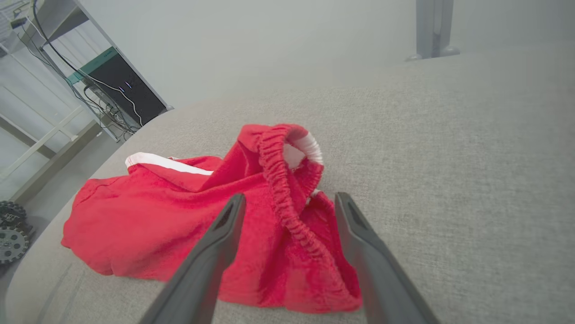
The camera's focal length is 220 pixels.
In this picture, how far from the camera is point (400,46) (centimeters)?
Answer:
49.7
Which is at a greater distance from the camera, point (242,303) or point (118,198)?
Answer:
point (118,198)
Compute the depth of point (153,218) in camera coordinates. In centimeters, please.
Answer:
19.0
Between point (175,157) and point (450,120), what's closest to the camera?
Answer:
point (450,120)
